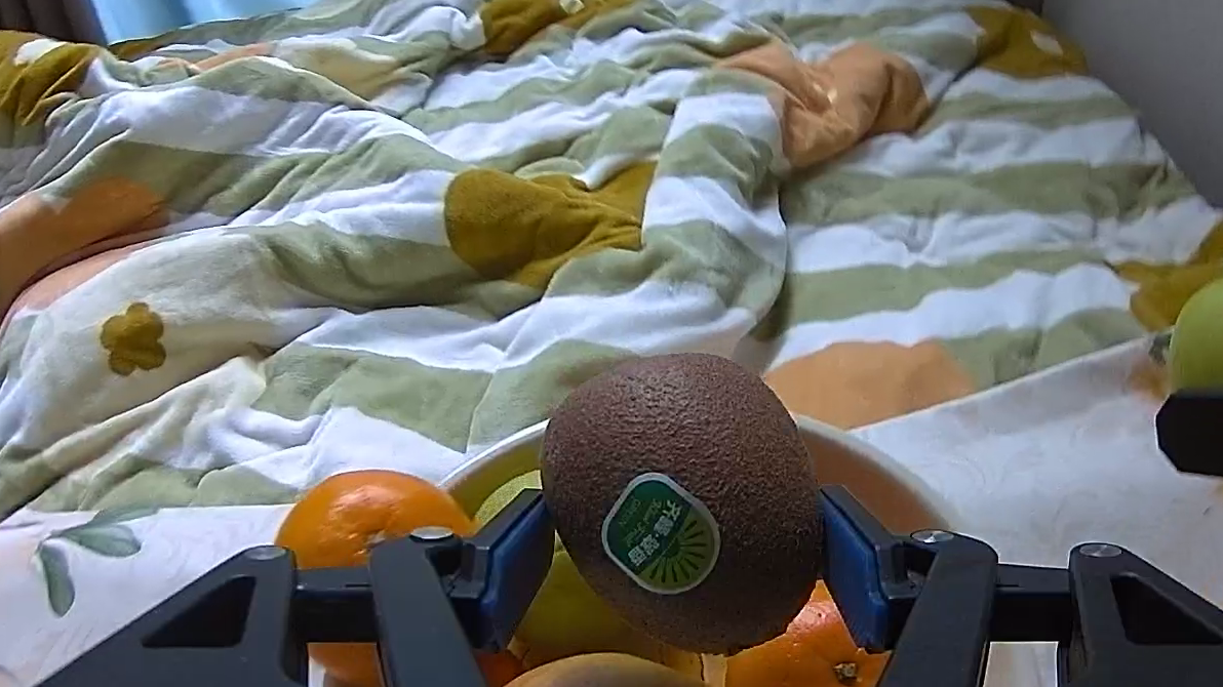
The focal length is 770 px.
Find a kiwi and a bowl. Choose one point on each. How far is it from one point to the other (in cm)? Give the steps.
Kiwi: at (682, 502), depth ≈ 11.8 cm
Bowl: at (875, 467), depth ≈ 23.0 cm
Difference in the image plane ≈ 6.1 cm
Depth difference = 23.0 - 11.8 = 11.2 cm
Total distance = √(difference in the image plane² + depth difference²) = √(6.1² + 11.2²) = 12.8 cm
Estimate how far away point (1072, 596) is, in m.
0.087
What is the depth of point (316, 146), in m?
0.692
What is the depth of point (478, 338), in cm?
56.4
